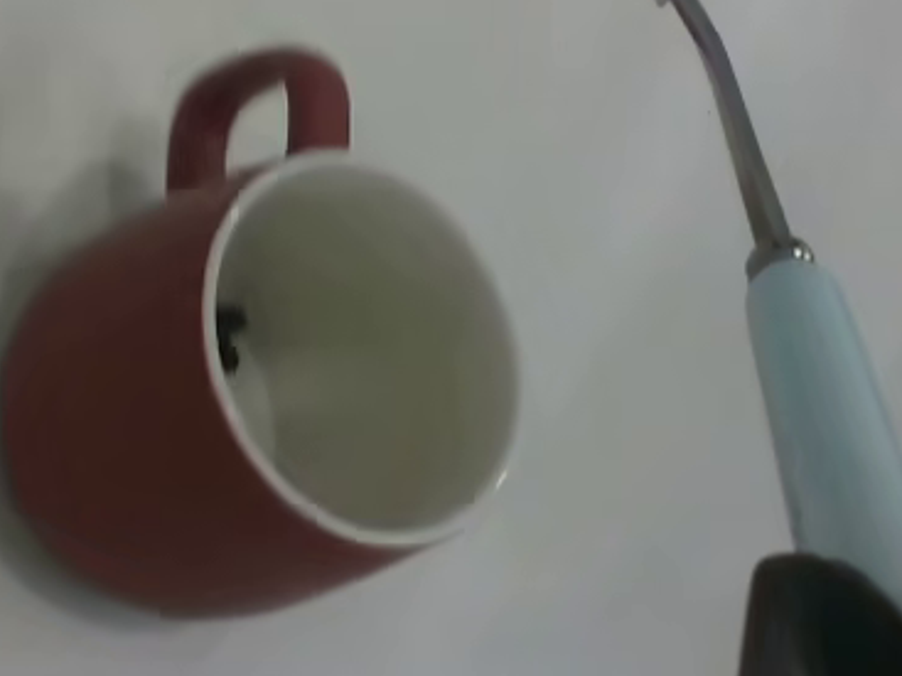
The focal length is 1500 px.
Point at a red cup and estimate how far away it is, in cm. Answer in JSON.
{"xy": [259, 392], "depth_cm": 37.6}
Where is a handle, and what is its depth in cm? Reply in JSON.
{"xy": [222, 92], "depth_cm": 35.4}
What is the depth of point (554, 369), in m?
0.461
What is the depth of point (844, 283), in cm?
57.2
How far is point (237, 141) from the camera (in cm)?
40.7
